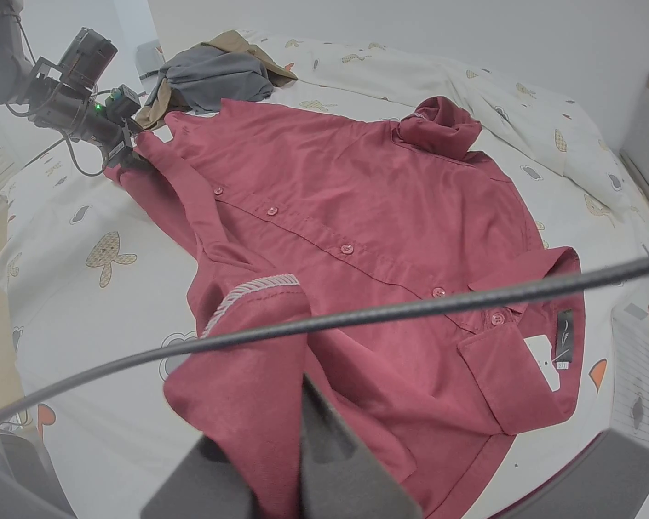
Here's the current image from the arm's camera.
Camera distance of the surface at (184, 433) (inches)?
5.0 inches
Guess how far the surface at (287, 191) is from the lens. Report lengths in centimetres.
27.4 centimetres
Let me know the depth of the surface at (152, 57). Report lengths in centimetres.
281.9 centimetres
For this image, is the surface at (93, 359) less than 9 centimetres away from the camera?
no
